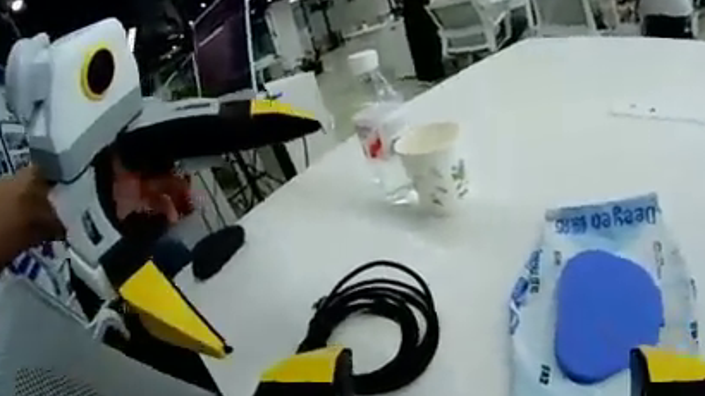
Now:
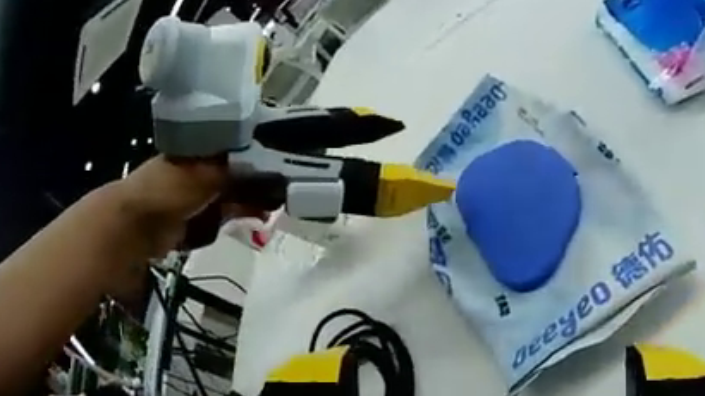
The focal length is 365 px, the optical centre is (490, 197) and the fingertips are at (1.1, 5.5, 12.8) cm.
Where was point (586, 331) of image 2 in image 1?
out of view
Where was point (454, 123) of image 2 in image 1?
[603, 208]
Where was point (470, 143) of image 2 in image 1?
[602, 233]
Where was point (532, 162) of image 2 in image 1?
[637, 289]
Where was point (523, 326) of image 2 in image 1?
out of view
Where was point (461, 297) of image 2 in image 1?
[517, 341]
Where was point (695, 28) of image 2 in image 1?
out of view
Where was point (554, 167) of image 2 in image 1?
[650, 307]
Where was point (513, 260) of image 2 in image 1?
[574, 348]
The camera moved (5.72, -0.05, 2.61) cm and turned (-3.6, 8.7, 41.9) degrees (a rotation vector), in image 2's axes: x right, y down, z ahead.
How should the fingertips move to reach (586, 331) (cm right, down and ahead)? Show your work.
In image 1: out of view, so can't triangulate
Depth ≈ 14.5 cm
Right of the camera ≈ 4.1 cm
Down from the camera ≈ 5.8 cm
Offset = (right, down, depth) - fingertips = (4.1, 5.8, 14.5) - (1.1, 5.5, 12.8) = (3.0, 0.3, 1.7) cm
If I closed now, would that point be between the fingertips? no
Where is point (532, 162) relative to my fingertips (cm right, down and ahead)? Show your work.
In image 1: (637, 289)
Lens distortion: too large to triangulate
Depth ≈ 22.7 cm
Right of the camera = (x - centre x) · depth / focal length = (532 - 490) · 22.7 / 365 = 2.6 cm
Down from the camera = (y - centre y) · depth / focal length = (162 - 197) · 22.7 / 365 = -2.2 cm
Offset = (right, down, depth) - fingertips = (2.6, -2.2, 22.7) - (1.1, 5.5, 12.8) = (1.5, -7.7, 9.9) cm
If I closed now, would that point be between the fingertips? no
